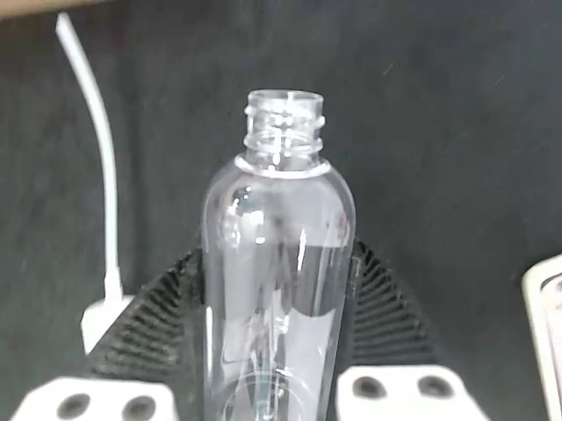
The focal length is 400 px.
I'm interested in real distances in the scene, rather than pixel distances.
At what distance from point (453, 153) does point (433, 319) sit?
73 mm

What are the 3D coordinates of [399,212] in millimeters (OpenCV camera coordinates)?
(52, 3, 169)

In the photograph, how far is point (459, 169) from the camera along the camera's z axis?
0.169 metres

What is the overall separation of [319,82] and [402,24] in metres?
0.040

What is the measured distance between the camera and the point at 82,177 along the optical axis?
0.151 m

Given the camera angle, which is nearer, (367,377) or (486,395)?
(367,377)

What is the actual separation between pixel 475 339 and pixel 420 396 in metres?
0.125

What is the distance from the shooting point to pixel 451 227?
0.565 feet

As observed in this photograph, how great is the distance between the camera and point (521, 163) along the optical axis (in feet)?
0.566

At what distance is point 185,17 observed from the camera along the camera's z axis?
148 mm

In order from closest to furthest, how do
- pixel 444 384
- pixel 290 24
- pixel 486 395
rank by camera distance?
pixel 444 384, pixel 290 24, pixel 486 395

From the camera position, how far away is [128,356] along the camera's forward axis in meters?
0.087

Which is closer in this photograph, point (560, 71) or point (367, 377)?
point (367, 377)

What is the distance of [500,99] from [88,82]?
16.3 centimetres

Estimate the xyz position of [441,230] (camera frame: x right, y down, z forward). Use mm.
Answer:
(71, 11, 172)

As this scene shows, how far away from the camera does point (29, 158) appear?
0.484ft

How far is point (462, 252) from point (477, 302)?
2.4 centimetres

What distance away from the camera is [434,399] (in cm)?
7.6

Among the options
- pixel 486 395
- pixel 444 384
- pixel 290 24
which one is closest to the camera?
pixel 444 384

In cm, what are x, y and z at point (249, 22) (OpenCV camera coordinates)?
(-1.0, -6.9, 15.1)

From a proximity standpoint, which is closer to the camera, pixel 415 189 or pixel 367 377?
pixel 367 377

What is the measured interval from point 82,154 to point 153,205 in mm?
31

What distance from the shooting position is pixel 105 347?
0.287 feet
